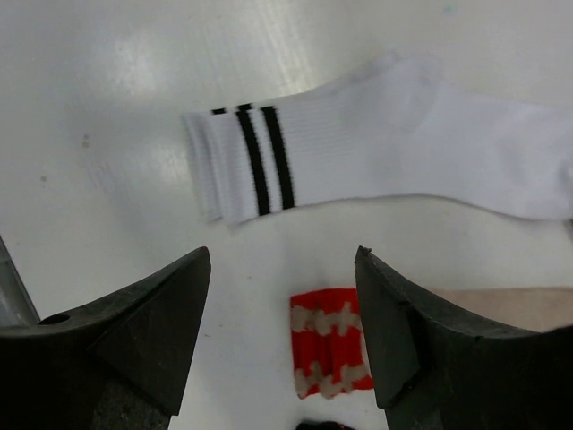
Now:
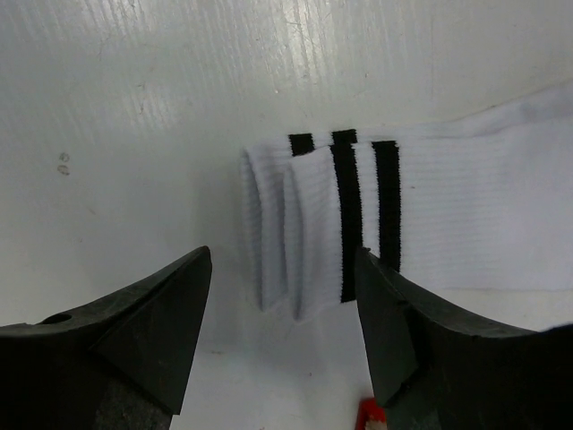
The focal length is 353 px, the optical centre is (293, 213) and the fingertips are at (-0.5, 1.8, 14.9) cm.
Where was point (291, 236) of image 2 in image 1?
[218, 171]
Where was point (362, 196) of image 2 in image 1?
[258, 141]
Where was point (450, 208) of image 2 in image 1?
[318, 143]
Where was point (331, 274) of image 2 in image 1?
[248, 194]
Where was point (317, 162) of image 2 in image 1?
[227, 120]
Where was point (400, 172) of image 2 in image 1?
[280, 123]
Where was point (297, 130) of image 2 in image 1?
[216, 106]
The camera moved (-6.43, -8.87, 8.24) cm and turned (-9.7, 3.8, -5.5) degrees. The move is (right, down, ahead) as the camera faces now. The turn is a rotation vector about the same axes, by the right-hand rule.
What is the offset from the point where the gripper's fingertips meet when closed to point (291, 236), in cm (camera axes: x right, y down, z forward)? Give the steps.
In image 1: (218, 171)
Lens distortion: small
Corrected for the turn = (218, 171) rotated by (9.7, -3.8, 5.5) degrees = (197, 99)
Parallax in y = 99 − 236 = -137 px
Pixels from centre = 99 − 213 = -114 px
Depth = (focal length × move down − pixels from centre × move ahead) / parallax = (353 × (-8.87) − (-114) × 8.24) / (-137) = (-3131.11 − (-939.36)) / (-137) = -2191.75 / (-137) = 16.0 cm
Right of the camera = (x − centre x) × depth / focal length = (291 − 293) × 16.0 / 353 = -0.1 cm
Down from the camera = (y − centre y) × depth / focal length = (236 − 213) × 16.0 / 353 = 1.0 cm
Offset = (right, down, depth) − fingertips = (-0.1, 1.0, 16.0) − (-0.5, 1.8, 14.9) = (0.4, -0.8, 1.1) cm
Between the fingers? maybe
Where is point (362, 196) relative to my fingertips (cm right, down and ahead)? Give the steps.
In image 1: (258, 141)
Lens distortion: small
Corrected for the turn = (258, 141) rotated by (9.7, -3.8, 5.5) degrees = (242, 71)
Parallax in y = 71 − 196 = -125 px
Pixels from centre = 71 − 213 = -142 px
Depth = (focal length × move down − pixels from centre × move ahead) / parallax = (353 × (-8.87) − (-142) × 8.24) / (-125) = (-3131.11 − (-1170.08)) / (-125) = -1961.03 / (-125) = 15.7 cm
Right of the camera = (x − centre x) × depth / focal length = (362 − 293) × 15.7 / 353 = 3.1 cm
Down from the camera = (y − centre y) × depth / focal length = (196 − 213) × 15.7 / 353 = -0.8 cm
Offset = (right, down, depth) − fingertips = (3.1, -0.8, 15.7) − (-0.5, 1.8, 14.9) = (3.6, -2.6, 0.8) cm
Between the fingers? no
